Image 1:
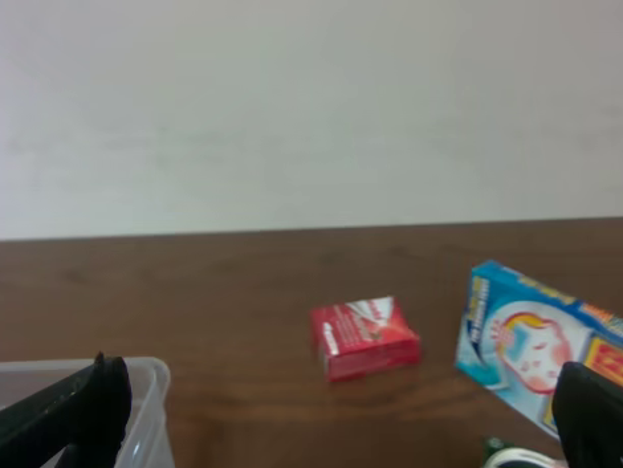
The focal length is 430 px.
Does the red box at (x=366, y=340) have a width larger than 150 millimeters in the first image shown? no
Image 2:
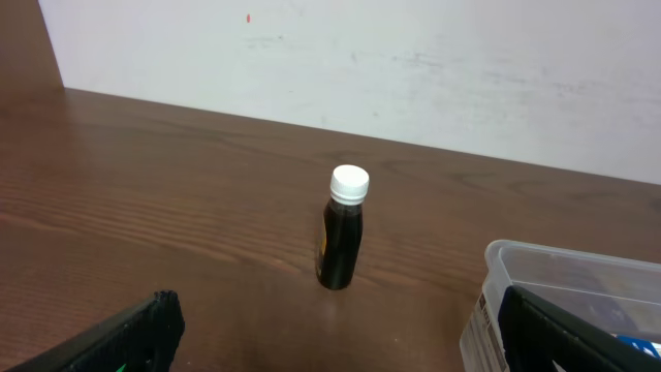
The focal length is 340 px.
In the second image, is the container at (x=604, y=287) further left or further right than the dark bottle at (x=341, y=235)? right
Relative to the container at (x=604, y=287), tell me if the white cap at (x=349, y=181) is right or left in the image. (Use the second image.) left
